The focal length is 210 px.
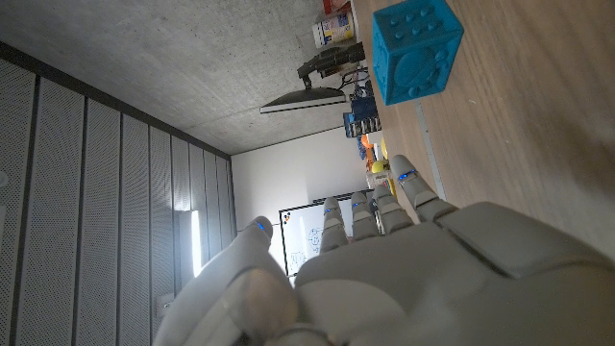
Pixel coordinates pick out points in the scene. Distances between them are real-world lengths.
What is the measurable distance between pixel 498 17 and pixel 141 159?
6.490ft

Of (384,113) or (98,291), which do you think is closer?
(384,113)

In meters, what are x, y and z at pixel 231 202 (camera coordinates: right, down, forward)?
(-0.923, 0.204, 2.539)

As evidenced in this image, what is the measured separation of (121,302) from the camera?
50.46 inches

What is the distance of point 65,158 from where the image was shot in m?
1.15

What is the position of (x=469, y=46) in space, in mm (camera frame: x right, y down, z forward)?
(115, -90, 152)

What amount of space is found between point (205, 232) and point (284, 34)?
5.571 feet

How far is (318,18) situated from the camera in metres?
1.15

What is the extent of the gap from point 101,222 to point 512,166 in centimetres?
177.3

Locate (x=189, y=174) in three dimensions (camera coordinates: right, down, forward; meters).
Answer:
(-1.115, -0.080, 2.000)

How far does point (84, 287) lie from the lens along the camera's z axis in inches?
44.54

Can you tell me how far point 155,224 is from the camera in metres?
1.58

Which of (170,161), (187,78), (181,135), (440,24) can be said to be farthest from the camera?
(181,135)

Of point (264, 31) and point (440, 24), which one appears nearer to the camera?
point (440, 24)

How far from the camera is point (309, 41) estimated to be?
1288mm

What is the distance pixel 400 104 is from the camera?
0.34 metres

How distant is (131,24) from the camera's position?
1.02 meters

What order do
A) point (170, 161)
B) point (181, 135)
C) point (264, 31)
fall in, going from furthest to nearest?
point (181, 135) > point (170, 161) > point (264, 31)

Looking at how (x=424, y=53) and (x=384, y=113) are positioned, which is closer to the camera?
(x=424, y=53)

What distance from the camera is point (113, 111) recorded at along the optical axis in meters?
1.44

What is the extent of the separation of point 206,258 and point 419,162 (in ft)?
7.03

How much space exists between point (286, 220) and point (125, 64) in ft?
5.19

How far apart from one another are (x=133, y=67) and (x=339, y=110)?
1.59m
